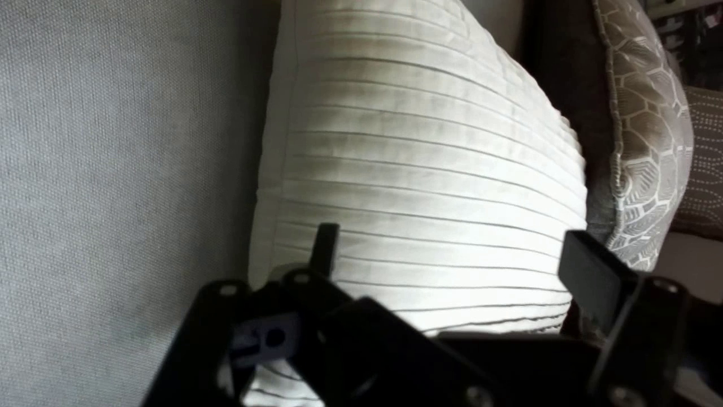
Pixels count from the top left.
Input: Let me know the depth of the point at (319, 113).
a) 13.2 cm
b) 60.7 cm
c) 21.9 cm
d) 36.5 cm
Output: c
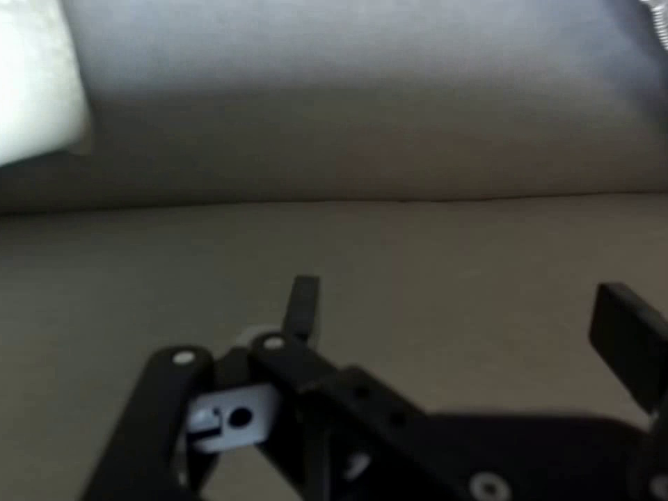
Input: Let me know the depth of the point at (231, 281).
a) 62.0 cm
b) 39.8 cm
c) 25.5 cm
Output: b
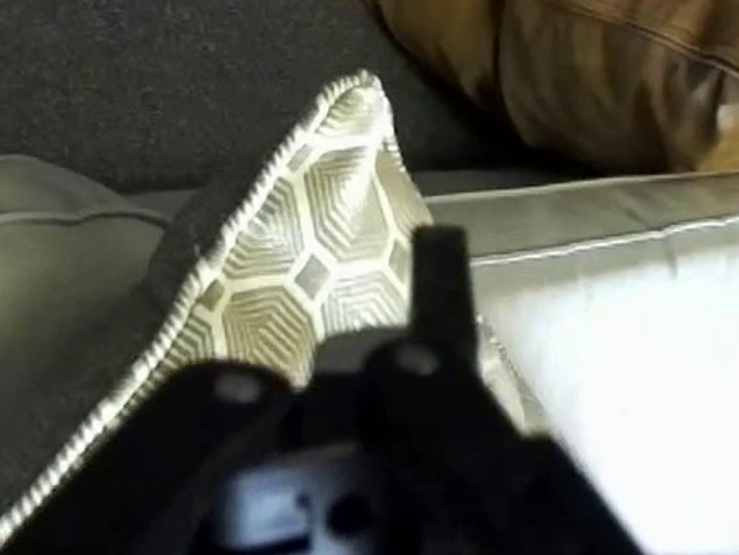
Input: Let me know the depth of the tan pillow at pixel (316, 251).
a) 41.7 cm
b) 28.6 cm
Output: a
